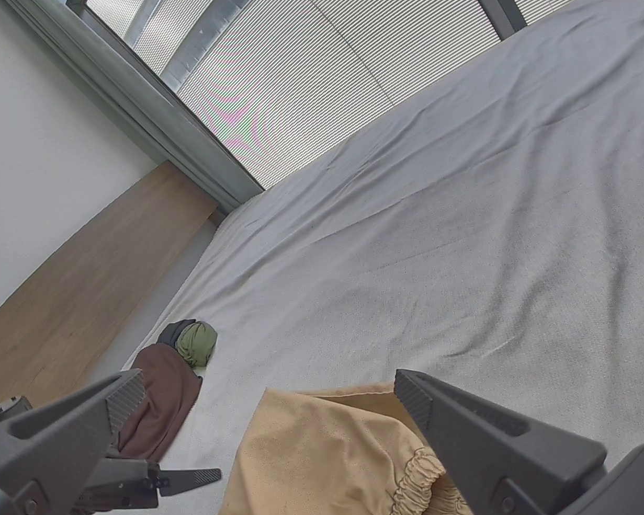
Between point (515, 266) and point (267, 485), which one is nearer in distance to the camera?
point (267, 485)

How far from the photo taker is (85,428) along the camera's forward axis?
0.05 metres

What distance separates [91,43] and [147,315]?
54.42 inches

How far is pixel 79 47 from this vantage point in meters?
0.78

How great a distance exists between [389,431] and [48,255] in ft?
3.98

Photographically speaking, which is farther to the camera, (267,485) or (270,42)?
(270,42)

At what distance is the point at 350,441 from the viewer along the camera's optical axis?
215 millimetres

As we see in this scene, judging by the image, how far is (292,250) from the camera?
632 millimetres

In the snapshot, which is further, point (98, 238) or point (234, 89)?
point (234, 89)

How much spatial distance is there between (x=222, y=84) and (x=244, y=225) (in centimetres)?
72.2

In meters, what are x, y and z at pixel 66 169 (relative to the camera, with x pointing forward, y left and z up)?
(0.846, 1.140, 0.389)

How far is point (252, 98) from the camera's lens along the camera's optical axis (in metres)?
1.13

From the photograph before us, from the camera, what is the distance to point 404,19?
844 mm

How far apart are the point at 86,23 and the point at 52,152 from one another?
80.4 cm

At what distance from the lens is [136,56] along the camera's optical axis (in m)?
1.01

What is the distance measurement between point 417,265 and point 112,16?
6.094 ft

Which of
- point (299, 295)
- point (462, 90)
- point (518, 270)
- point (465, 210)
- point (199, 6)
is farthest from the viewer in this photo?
point (199, 6)

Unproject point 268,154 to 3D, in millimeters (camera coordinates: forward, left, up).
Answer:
(1311, 265, 527)

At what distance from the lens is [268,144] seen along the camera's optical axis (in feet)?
4.18

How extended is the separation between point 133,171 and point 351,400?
1.46 m

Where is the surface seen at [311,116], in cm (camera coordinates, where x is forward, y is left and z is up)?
(116.1, 3.3, 64.7)

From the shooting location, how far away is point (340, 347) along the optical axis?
1.157 ft

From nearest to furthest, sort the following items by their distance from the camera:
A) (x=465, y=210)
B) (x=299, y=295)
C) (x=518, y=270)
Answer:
1. (x=518, y=270)
2. (x=465, y=210)
3. (x=299, y=295)
